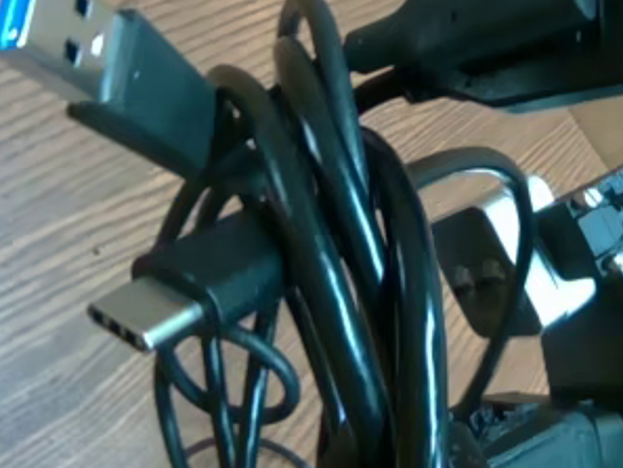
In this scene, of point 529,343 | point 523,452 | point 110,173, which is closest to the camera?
point 523,452

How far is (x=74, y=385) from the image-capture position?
38.9cm

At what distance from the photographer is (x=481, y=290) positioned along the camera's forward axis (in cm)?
19.9

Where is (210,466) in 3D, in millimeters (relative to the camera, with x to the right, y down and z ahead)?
(-55, 133, 409)

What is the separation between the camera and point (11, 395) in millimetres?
371

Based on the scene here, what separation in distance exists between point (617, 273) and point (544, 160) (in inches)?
23.07

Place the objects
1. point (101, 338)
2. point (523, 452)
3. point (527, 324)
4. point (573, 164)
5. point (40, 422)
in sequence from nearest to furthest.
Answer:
point (523, 452), point (527, 324), point (40, 422), point (101, 338), point (573, 164)

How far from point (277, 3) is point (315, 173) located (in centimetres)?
52.6

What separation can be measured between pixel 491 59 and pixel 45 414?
0.317 meters

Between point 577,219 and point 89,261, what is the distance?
31.4 cm

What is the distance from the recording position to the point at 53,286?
401mm

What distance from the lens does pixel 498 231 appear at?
0.601 feet

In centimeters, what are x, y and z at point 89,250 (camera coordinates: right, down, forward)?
(-12.6, 0.9, 41.9)

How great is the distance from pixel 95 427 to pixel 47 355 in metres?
0.045

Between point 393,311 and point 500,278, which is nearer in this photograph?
point 393,311

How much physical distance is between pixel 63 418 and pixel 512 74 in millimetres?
318

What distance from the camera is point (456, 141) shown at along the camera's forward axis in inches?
25.67

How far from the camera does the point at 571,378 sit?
0.198 m

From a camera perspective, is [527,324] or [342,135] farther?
[527,324]

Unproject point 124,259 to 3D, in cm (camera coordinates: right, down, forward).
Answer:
(-10.8, 1.5, 42.9)

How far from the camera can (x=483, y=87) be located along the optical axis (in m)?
0.149

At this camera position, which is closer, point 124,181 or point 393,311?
point 393,311

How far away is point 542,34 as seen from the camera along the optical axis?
131 mm
